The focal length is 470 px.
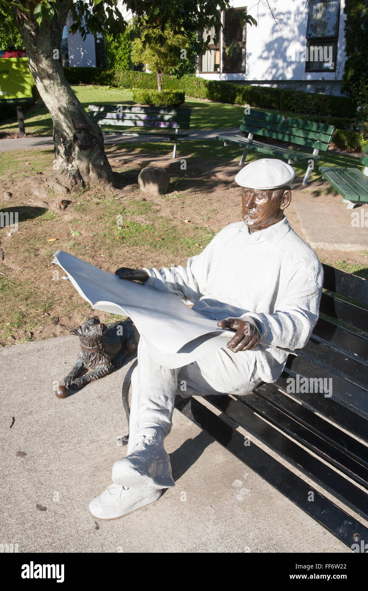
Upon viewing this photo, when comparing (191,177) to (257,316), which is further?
(191,177)

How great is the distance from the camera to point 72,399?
3.12 meters

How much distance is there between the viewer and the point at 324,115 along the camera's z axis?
16.8m

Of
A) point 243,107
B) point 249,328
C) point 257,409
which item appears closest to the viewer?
point 249,328

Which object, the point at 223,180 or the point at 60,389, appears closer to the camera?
the point at 60,389

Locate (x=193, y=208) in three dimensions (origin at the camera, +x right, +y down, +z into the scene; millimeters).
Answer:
(149, -1288, 6930)

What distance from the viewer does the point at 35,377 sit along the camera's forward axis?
3.30 metres

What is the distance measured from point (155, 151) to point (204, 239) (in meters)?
5.40

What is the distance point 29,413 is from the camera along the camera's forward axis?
293 cm

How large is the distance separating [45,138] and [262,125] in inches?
232

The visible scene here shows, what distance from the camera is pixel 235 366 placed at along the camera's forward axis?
2.22m

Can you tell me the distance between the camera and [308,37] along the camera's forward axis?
19688 millimetres

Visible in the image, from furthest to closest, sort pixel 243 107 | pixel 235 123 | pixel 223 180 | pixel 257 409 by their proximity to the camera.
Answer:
pixel 243 107
pixel 235 123
pixel 223 180
pixel 257 409

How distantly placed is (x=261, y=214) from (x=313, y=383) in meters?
0.89

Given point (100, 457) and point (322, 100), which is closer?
point (100, 457)

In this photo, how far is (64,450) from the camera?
2.65 meters

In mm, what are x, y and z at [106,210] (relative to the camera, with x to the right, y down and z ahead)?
(-1122, -1220, 6691)

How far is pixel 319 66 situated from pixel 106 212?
17407 mm

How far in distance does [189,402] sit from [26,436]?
1017 mm

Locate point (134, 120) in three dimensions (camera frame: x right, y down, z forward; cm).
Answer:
(-101, -359, 955)

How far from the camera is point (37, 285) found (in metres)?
4.69

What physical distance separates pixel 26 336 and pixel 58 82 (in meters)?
4.53

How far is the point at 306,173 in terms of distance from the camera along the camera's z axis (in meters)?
8.59
